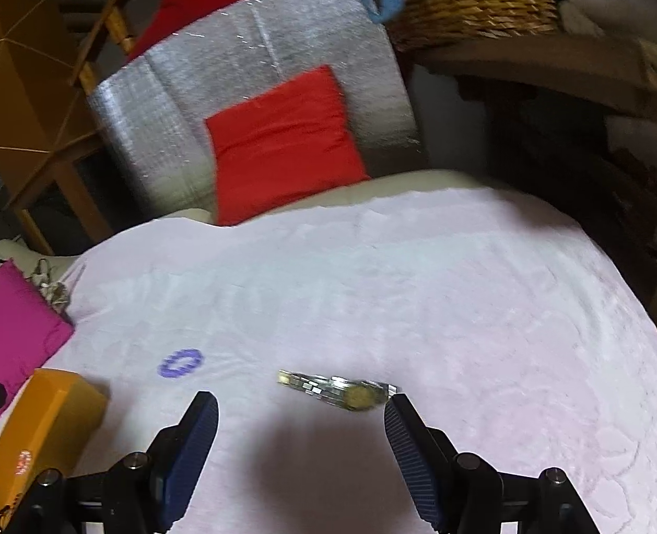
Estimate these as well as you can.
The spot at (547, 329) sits 9 inches from the camera.
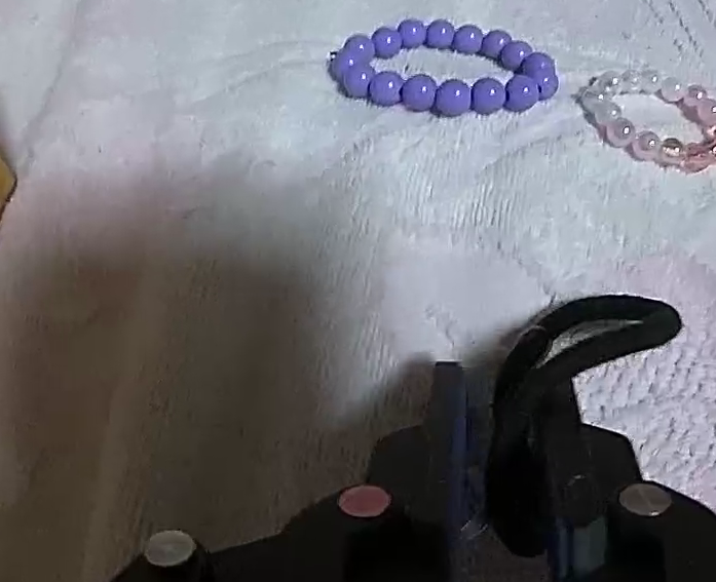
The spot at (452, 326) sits 5 inches from the camera.
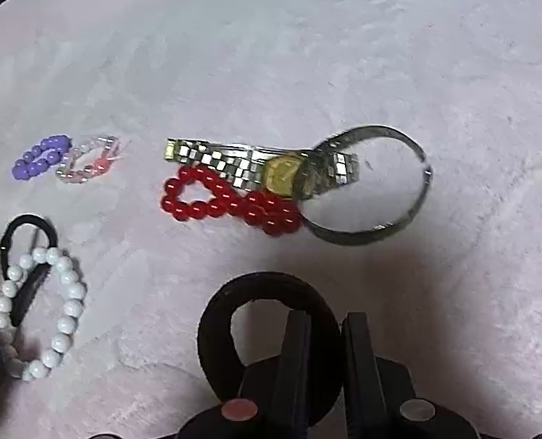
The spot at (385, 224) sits 7 inches from the camera.
